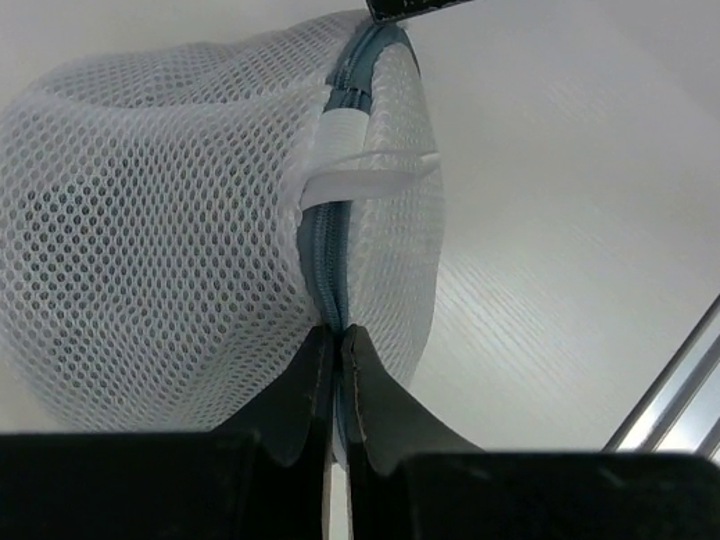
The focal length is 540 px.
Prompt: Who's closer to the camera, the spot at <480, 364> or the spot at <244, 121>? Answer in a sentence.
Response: Of the spot at <244, 121> and the spot at <480, 364>, the one nearer the lens is the spot at <244, 121>.

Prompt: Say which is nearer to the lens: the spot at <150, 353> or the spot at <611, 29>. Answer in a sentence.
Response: Of the spot at <150, 353> and the spot at <611, 29>, nearest the camera position is the spot at <150, 353>.

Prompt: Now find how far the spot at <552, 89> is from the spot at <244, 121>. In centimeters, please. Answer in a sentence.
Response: The straight-line distance between the spot at <244, 121> and the spot at <552, 89> is 26.7 cm.

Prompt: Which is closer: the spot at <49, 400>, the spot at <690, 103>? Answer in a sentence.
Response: In this photo, of the spot at <49, 400> and the spot at <690, 103>, the one closer to the camera is the spot at <49, 400>.

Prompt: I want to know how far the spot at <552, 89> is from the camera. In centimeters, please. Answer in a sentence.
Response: The distance from the camera to the spot at <552, 89> is 35.5 cm.

